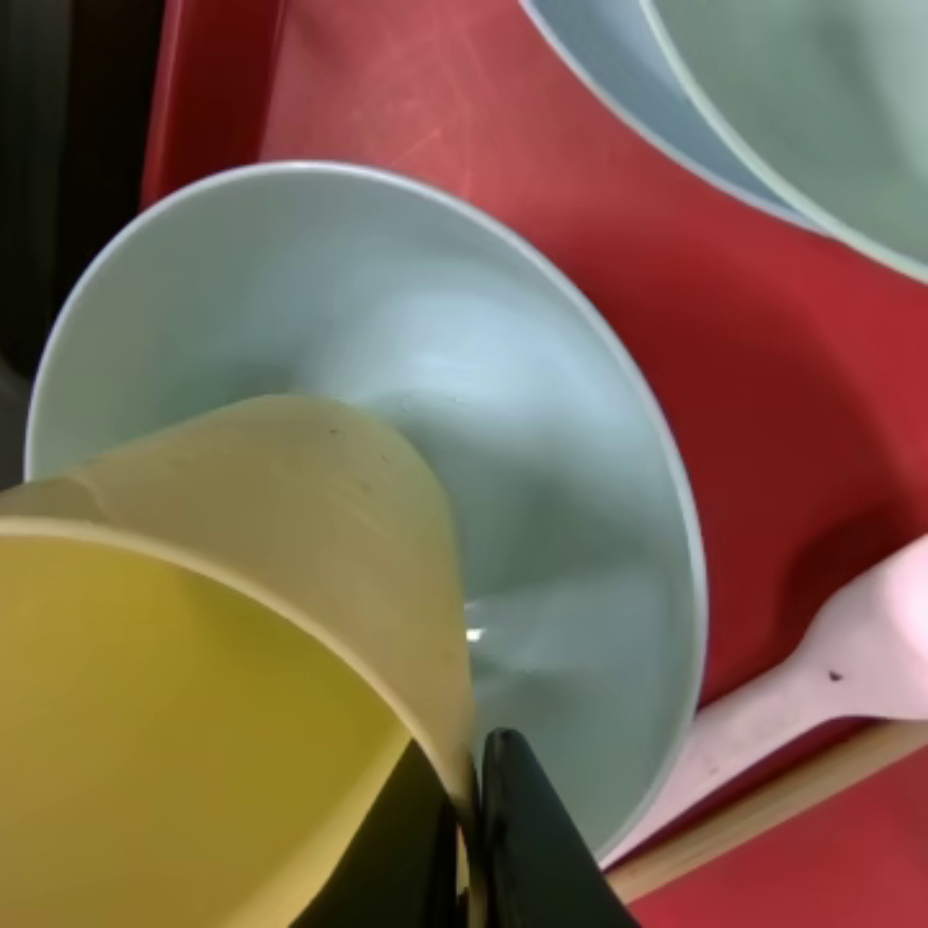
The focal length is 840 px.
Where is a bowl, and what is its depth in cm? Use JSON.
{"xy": [310, 282], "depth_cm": 14.3}
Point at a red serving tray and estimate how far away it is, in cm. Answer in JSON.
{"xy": [867, 398], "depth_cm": 13.3}
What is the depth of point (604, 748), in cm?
13.4
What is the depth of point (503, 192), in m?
0.15
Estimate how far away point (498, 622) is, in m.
0.16
